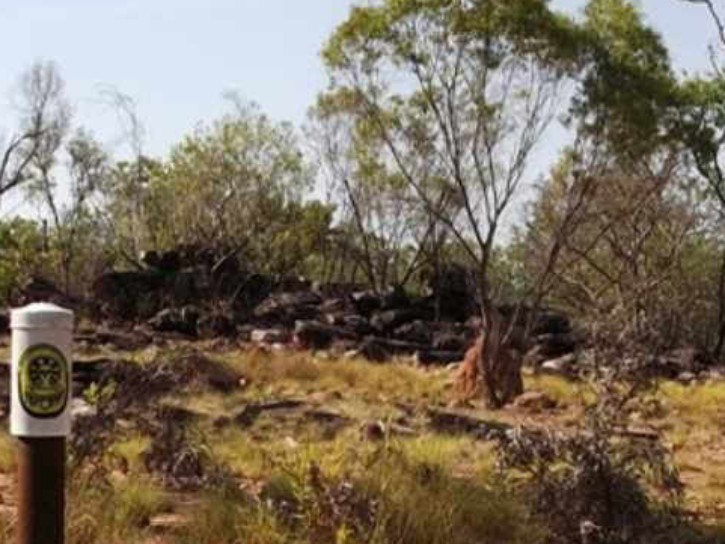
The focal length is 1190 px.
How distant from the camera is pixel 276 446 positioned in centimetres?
1499

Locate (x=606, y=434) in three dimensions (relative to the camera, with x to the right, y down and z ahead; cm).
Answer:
(216, 144, 1064)

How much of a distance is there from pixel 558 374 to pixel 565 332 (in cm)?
902

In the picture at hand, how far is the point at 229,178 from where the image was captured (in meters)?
51.5

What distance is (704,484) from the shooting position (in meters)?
15.2

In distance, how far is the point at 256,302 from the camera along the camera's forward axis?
48.0 m

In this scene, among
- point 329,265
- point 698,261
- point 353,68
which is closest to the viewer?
point 353,68

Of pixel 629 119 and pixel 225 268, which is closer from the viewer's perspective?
pixel 629 119

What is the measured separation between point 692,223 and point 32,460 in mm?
39332

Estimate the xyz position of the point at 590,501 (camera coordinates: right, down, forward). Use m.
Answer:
(1.89, 1.90, 9.99)

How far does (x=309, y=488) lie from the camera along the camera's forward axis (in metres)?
8.89

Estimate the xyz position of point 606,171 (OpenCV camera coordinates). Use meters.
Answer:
(6.26, -2.59, 30.95)

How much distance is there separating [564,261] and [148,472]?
29.6m

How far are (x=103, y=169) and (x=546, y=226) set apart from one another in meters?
24.3

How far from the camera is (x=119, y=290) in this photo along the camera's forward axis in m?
44.9

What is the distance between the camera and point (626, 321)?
11.5m

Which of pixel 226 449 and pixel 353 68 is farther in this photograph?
pixel 353 68

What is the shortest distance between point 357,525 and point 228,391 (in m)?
16.2

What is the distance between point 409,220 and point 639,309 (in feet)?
139

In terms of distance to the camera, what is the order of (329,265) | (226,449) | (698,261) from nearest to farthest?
(226,449) → (698,261) → (329,265)

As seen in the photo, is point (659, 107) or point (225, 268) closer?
point (659, 107)

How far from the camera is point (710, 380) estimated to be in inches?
1389

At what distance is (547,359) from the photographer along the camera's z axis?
3920 centimetres
